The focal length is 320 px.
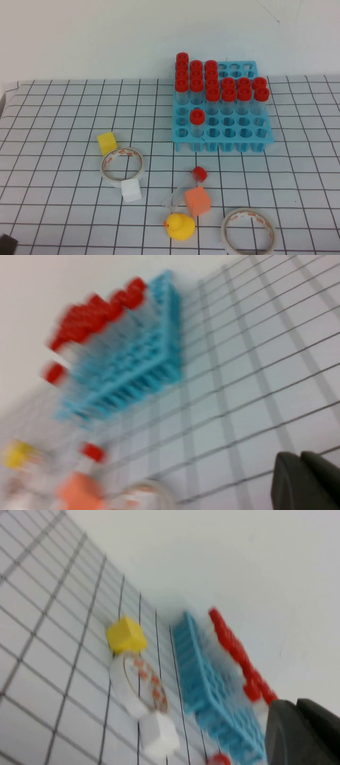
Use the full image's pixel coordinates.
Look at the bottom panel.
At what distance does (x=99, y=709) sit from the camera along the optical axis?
31.3cm

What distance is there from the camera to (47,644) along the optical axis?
0.306 metres

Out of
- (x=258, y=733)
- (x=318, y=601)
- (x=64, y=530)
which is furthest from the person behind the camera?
(x=318, y=601)

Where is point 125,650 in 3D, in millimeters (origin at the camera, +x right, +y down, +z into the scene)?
(-57, 13, 399)

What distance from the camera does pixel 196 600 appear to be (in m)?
0.680

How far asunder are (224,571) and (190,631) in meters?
0.141

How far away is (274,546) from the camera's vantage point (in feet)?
2.073

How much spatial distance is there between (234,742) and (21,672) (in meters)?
0.380

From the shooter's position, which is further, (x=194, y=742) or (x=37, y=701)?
(x=194, y=742)

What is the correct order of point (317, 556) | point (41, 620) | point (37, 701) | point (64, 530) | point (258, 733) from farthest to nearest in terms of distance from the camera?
1. point (317, 556)
2. point (258, 733)
3. point (64, 530)
4. point (41, 620)
5. point (37, 701)

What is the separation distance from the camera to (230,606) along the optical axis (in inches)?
27.43

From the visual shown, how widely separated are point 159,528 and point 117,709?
0.377 m

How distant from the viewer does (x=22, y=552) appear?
1.188 ft

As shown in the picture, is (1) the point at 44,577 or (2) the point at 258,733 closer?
(1) the point at 44,577

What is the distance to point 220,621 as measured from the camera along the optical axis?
596 millimetres

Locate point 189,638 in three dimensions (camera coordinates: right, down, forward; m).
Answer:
(0.034, -0.004, 0.629)

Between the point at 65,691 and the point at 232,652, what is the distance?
0.336 metres

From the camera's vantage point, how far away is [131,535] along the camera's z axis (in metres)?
0.595

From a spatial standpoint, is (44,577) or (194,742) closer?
(44,577)

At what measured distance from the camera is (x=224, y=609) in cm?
69.8

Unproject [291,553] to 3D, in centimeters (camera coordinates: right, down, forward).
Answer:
(23.6, -17.2, 64.1)

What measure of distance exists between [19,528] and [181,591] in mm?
345

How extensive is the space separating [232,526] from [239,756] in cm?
41.0
